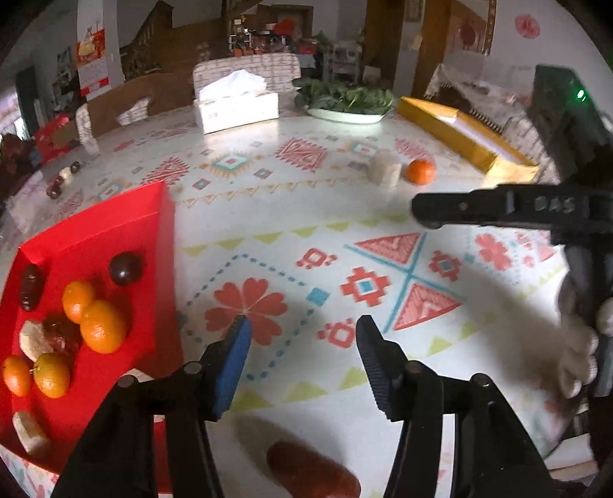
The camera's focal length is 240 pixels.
Q: Which one is farther, camera-wise: the spot at pixel (288, 395) or the spot at pixel (353, 234)?
[a] the spot at pixel (288, 395) [b] the spot at pixel (353, 234)
A: b
Q: Which one is farther, camera-wise: the spot at pixel (165, 169) or the spot at pixel (508, 250)?
[a] the spot at pixel (508, 250) [b] the spot at pixel (165, 169)
A: b
Q: Which one is farther, camera-wise: the spot at pixel (472, 371) or the spot at pixel (494, 239)?
[a] the spot at pixel (472, 371) [b] the spot at pixel (494, 239)
A: b
Q: Distance of the spot at pixel (494, 239) relative to the spot at pixel (472, 371)?
[a] 34 centimeters [b] 16 centimeters
A: b
Q: Estimate how far from the lens the spot at pixel (302, 113) is.
[a] 43 centimeters [b] 22 centimeters
A: a
Q: Compute the norm of the vector from the spot at pixel (353, 234) to the spot at pixel (508, 250).
[a] 11 centimeters [b] 19 centimeters
A: b
